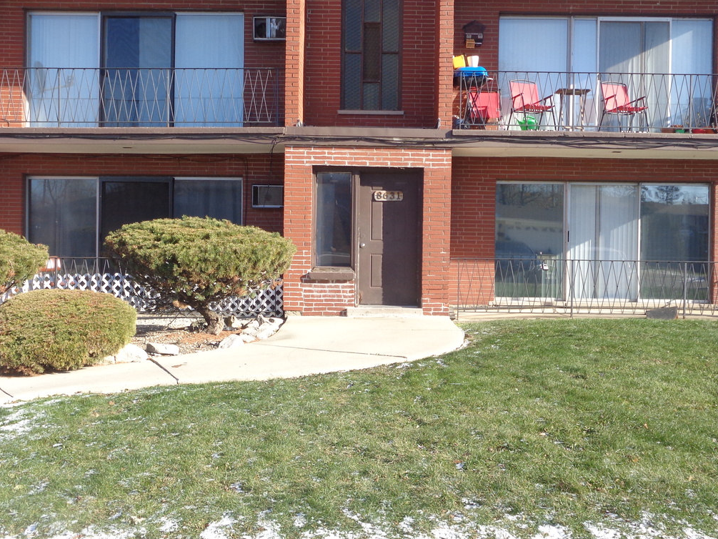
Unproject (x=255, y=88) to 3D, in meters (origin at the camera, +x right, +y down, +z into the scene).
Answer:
(-1.91, -3.33, 13.85)

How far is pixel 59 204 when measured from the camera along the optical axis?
14468 mm

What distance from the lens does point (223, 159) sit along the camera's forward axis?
14084 millimetres

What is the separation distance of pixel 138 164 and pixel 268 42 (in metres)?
3.35

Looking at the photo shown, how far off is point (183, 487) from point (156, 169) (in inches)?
405

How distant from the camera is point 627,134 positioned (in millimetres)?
12348

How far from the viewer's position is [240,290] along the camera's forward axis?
32.9 ft

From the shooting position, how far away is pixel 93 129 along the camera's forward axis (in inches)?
495

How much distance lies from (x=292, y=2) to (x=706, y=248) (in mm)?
8773

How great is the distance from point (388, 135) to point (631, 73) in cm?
457

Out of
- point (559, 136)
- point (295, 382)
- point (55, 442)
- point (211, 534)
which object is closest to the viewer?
point (211, 534)

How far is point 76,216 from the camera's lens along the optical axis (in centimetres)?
1443

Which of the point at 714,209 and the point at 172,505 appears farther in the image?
the point at 714,209

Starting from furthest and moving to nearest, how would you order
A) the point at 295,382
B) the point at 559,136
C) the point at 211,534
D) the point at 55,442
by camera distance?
the point at 559,136 > the point at 295,382 > the point at 55,442 > the point at 211,534

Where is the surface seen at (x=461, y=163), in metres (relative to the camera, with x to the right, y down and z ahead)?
(1.92, -1.98, 13.95)

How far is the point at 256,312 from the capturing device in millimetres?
12468

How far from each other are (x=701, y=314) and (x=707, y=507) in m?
9.06

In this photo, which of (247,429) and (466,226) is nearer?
(247,429)

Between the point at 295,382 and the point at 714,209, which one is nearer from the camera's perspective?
the point at 295,382

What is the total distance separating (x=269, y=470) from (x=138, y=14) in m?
11.4

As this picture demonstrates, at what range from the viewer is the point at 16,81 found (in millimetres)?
14036

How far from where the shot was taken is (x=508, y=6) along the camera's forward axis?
13.9 metres

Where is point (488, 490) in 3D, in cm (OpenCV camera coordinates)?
(82, 140, 483)
